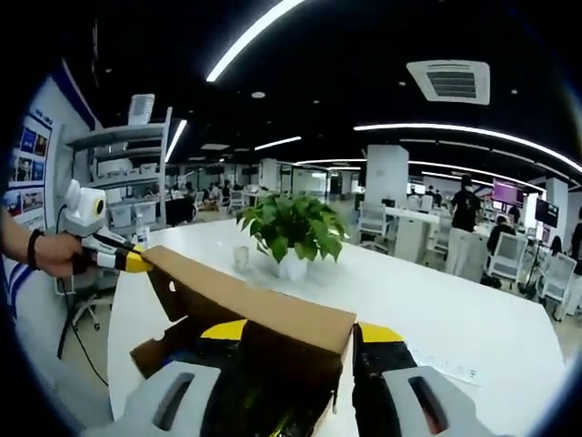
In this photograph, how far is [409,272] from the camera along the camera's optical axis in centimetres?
74.0

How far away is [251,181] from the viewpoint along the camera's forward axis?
5.919 meters

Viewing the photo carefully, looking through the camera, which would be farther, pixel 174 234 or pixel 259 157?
pixel 259 157

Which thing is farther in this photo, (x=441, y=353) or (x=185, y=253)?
(x=185, y=253)

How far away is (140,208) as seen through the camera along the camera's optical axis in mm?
1523

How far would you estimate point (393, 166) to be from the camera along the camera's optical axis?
4838mm

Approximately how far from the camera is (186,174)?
205.25 inches

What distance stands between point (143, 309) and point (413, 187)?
22.096 ft

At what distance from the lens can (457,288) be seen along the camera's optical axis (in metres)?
0.573

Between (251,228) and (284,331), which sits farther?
(251,228)

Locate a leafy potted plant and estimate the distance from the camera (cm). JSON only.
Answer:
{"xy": [289, 232], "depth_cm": 58.4}

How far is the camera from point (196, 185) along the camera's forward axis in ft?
17.616

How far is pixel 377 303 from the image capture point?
0.532m

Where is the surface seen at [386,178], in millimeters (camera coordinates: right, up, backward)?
(2488, 1579, -4962)

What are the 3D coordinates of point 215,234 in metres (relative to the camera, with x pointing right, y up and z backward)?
(-0.564, -0.003, -1.207)

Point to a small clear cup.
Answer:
(241, 259)

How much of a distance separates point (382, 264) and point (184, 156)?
645.7cm

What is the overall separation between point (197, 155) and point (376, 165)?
5568 mm

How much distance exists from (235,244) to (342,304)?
2.313 ft
